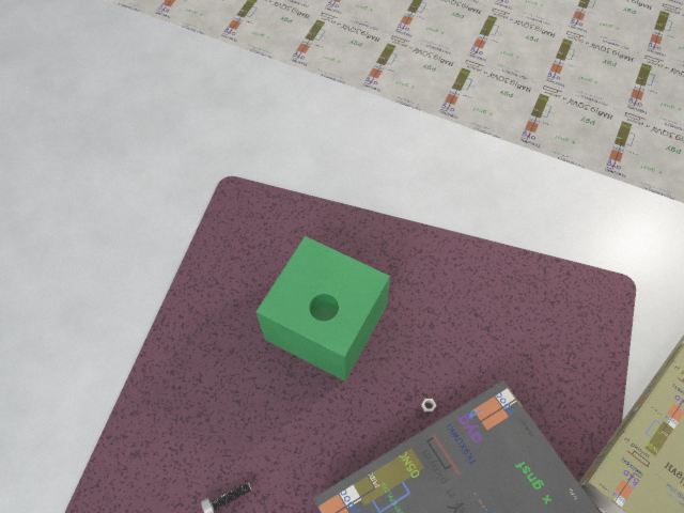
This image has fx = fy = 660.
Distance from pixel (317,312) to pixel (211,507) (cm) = 16 cm
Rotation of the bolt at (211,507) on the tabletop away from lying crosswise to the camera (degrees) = 27°
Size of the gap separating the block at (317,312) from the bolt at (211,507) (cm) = 10 cm
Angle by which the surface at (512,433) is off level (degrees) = 0°
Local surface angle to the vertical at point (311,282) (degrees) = 90°
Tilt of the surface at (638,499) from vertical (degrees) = 90°
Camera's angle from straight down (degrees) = 28°
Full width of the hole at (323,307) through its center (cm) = 2 cm
